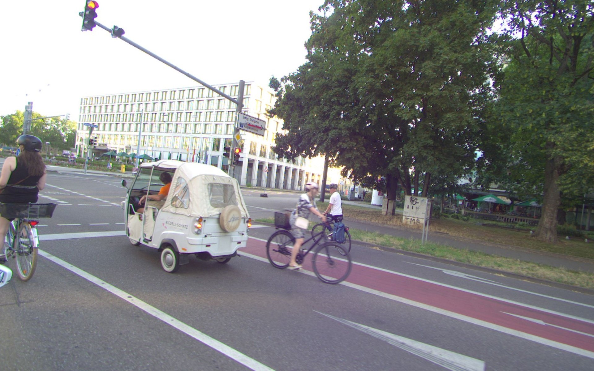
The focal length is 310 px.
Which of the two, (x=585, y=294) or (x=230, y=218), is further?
(x=585, y=294)

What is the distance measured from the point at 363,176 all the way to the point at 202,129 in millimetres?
63976

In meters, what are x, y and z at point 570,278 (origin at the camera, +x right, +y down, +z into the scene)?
(7.62, 2.27, 8.55)

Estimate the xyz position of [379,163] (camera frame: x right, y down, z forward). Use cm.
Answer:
(544, -198, 2045)

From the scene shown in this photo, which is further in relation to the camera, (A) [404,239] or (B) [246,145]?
(B) [246,145]

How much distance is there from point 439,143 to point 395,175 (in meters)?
4.82

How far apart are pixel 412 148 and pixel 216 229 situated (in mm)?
10694

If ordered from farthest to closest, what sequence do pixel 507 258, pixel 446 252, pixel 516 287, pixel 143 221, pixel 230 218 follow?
pixel 507 258, pixel 446 252, pixel 516 287, pixel 143 221, pixel 230 218

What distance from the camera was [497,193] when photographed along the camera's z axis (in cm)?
4391

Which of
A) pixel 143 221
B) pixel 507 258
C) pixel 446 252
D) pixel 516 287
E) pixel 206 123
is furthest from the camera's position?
pixel 206 123

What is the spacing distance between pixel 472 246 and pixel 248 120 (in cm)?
1153

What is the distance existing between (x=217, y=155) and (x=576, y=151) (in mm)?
70859

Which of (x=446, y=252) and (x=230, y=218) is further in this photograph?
(x=446, y=252)

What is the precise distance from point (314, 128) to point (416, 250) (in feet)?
25.5

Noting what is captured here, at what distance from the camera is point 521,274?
841 cm

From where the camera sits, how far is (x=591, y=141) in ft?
28.4

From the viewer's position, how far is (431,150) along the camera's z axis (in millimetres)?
12976

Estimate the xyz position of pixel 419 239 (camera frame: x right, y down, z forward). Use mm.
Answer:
(4637, 1676, 11688)

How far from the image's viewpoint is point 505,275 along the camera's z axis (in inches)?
332

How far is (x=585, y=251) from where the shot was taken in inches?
523

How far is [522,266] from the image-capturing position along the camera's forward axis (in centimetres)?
947

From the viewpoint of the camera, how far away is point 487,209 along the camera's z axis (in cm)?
4078

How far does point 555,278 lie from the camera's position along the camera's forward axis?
320 inches
